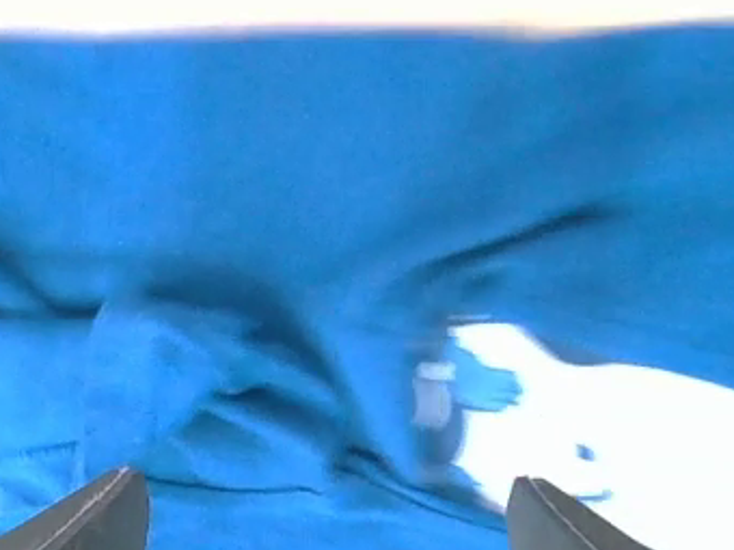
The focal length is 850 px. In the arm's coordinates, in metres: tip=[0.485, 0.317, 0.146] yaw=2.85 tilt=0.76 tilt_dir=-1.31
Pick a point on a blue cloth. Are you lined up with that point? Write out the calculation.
Blue cloth: at (184, 257)
Spot straight below the gripper: (508, 357)
Offset right in the picture ≈ -0.112 m
Offset up in the picture ≈ 0.025 m
Picture right, in the arm's axes = (cos(yaw), sin(yaw)) = (cos(2.85), sin(2.85)) = (-0.958, 0.287)
Picture up, in the arm's axes = (-sin(yaw), cos(yaw)) = (-0.287, -0.958)
Move = offset right × picture right + offset up × picture up = -0.112 × (-0.958, 0.287) + 0.025 × (-0.287, -0.958) = (0.100, -0.056) m
New position = tip + move = (0.485, 0.317) + (0.100, -0.056) = (0.585, 0.261) m
Distance to move = √(0.100² + (-0.056)²) = 0.115 m
Lined up (within 0.02 m)? 0.115 ≥ 0.02, so no
